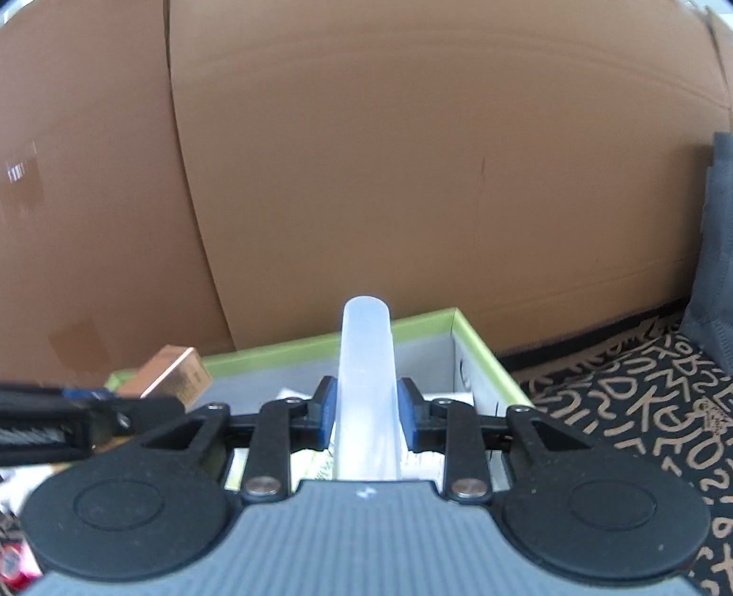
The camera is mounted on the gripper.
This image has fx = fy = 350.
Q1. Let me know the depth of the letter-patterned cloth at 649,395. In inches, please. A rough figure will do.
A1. 9

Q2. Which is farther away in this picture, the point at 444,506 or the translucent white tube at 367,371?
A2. translucent white tube at 367,371

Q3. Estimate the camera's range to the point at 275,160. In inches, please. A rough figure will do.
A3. 8

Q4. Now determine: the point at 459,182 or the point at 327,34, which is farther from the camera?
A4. point at 459,182

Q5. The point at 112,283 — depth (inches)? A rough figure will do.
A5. 9

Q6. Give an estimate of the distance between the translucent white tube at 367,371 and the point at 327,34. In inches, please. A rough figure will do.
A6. 8

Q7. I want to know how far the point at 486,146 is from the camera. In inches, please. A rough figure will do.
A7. 9

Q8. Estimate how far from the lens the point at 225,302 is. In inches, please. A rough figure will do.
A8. 10

